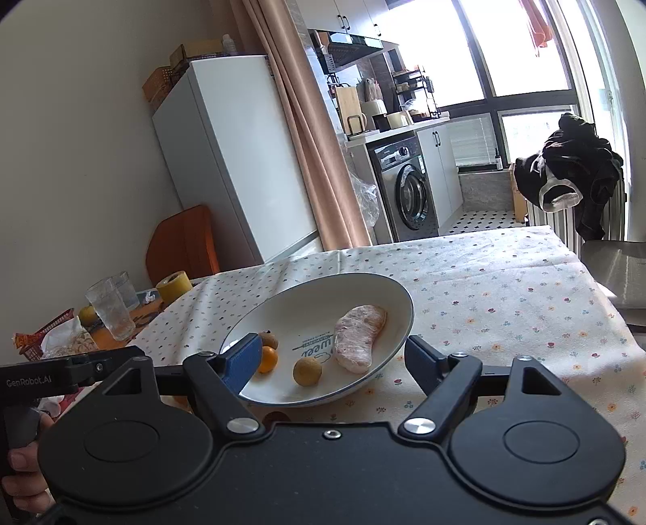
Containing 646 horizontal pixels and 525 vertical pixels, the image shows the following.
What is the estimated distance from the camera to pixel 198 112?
94.5 cm

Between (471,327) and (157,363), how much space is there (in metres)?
0.420

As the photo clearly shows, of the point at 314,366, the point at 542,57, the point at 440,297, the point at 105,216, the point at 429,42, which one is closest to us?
the point at 314,366

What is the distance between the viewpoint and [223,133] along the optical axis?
0.979m

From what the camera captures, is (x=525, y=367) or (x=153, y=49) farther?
(x=153, y=49)

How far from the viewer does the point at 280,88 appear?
1.125m

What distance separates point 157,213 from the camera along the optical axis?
4.251ft

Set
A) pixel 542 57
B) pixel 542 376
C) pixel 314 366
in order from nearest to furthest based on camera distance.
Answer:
pixel 542 376 < pixel 314 366 < pixel 542 57

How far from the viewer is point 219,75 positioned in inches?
36.56

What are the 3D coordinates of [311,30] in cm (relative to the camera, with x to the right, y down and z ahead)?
(-12.2, -136.5, 134.0)

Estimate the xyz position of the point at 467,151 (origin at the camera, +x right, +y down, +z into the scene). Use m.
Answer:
(1.258, -1.073, 2.458)

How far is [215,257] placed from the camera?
3.703 ft

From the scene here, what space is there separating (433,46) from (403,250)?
2.701m

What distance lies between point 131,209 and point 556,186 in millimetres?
1792

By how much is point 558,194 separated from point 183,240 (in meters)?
1.531

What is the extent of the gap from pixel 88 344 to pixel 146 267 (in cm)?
89.6

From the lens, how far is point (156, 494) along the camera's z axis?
0.103 ft

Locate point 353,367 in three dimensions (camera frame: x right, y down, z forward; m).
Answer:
(0.019, 0.088, 0.252)

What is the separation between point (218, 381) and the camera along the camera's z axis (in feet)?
0.244

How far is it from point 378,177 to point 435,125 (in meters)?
1.023

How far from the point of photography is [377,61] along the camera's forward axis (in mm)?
2397

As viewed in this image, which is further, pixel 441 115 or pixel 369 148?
pixel 441 115
